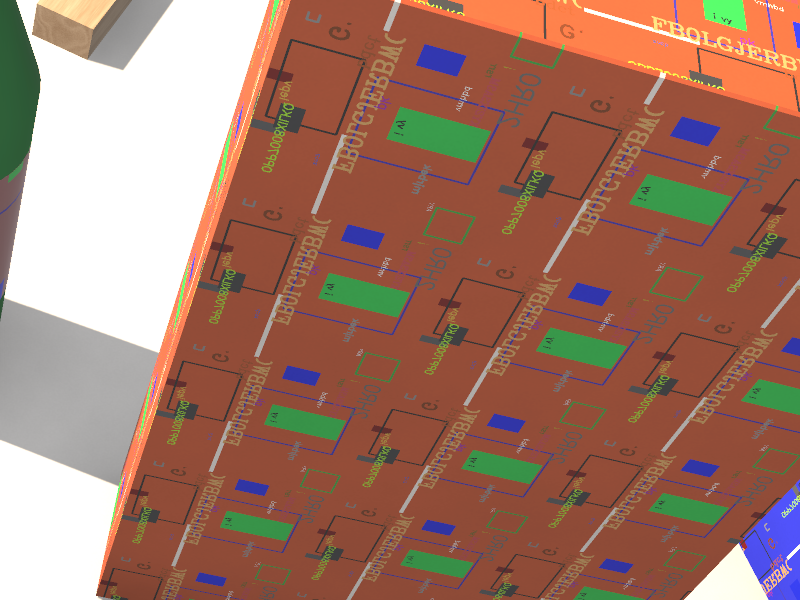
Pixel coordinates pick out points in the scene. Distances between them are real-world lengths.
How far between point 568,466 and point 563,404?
31 mm

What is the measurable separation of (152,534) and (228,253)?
0.14 m

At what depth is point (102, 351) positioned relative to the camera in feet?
1.93

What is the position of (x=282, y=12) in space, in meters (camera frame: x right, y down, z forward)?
(-0.026, -0.064, 0.332)

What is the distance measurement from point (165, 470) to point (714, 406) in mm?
166

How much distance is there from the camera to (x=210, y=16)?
0.73 m

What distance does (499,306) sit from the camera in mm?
392

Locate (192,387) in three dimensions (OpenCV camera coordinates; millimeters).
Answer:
(-59, 25, 426)

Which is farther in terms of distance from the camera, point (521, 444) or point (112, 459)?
point (112, 459)

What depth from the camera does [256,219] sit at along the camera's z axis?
37.1cm

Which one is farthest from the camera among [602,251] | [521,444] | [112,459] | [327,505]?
[112,459]

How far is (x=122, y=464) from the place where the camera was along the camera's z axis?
55.9 centimetres

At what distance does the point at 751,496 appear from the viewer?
1.486 ft

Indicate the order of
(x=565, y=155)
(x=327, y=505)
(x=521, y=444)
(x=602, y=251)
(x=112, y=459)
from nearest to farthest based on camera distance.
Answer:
(x=565, y=155) → (x=602, y=251) → (x=521, y=444) → (x=327, y=505) → (x=112, y=459)

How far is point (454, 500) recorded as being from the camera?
464 millimetres

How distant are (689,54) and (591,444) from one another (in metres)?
0.14

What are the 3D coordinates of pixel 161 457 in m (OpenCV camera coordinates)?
(-0.072, 0.048, 0.454)

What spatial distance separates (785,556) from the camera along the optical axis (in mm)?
599

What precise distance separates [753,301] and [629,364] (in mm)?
40

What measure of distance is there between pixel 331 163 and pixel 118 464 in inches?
9.47

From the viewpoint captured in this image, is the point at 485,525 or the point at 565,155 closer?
the point at 565,155

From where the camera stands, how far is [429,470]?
1.482 ft

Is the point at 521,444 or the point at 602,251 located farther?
the point at 521,444
